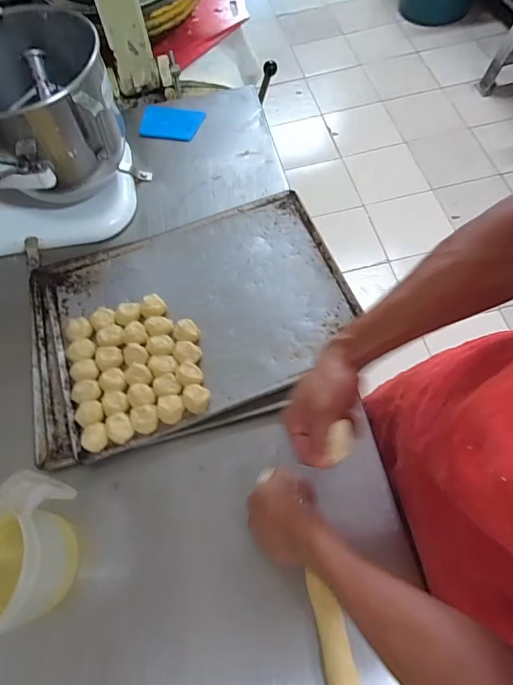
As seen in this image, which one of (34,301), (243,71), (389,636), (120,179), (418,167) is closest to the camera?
(389,636)

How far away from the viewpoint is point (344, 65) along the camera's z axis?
2.155 meters

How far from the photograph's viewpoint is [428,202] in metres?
1.795

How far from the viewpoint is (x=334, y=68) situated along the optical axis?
2140mm

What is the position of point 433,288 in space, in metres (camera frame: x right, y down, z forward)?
(0.164, -0.050, 0.395)

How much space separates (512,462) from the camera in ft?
0.888

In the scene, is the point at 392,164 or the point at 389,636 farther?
the point at 392,164

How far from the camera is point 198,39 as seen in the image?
41.41 inches

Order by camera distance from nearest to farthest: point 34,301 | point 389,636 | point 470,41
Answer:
1. point 389,636
2. point 34,301
3. point 470,41

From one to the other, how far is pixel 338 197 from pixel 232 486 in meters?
1.508

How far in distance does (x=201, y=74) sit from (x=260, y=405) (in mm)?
899

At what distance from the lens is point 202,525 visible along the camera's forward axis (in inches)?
21.99

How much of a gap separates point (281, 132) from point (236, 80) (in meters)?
0.958

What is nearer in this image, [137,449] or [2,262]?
[137,449]

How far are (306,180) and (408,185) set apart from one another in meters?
0.430

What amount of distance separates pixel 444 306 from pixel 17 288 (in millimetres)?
678

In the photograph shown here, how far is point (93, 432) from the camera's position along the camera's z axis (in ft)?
1.839

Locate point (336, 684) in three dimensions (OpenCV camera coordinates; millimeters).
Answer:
(84, 362, 447)

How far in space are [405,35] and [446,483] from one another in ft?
8.410

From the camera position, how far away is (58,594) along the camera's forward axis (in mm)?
479

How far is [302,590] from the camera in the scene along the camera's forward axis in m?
0.517

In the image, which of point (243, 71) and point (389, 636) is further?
point (243, 71)

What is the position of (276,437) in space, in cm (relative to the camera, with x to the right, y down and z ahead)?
(2.7, 13.1, 57.6)
